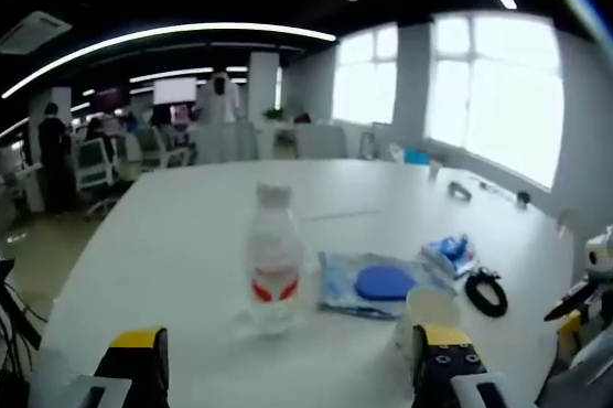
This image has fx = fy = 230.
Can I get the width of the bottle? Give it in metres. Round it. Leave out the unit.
0.05
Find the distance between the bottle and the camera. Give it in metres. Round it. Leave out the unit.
0.20
